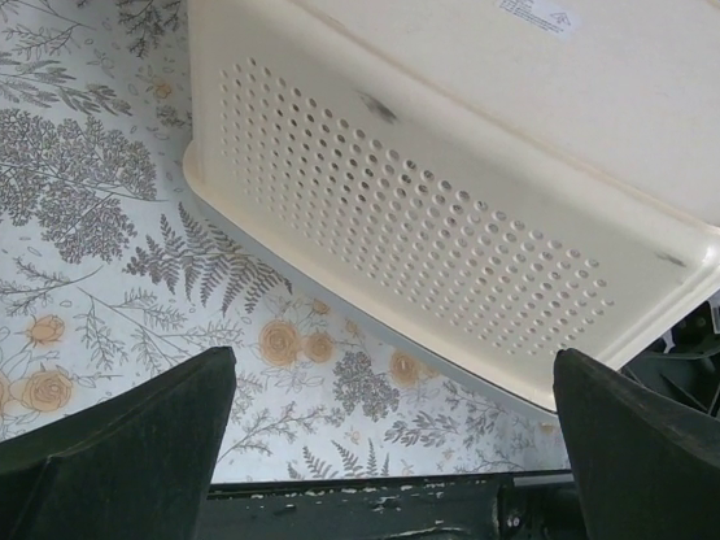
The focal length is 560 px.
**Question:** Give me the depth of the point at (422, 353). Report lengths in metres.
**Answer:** I'd estimate 0.397 metres.

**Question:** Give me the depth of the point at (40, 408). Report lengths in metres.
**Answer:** About 0.367 metres.

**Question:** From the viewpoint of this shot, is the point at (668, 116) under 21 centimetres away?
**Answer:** No.

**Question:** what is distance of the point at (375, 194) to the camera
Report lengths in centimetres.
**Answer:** Estimated at 32.1 centimetres.

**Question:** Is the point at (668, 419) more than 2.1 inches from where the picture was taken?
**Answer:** Yes.

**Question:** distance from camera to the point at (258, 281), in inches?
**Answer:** It's roughly 18.9 inches from the lens.

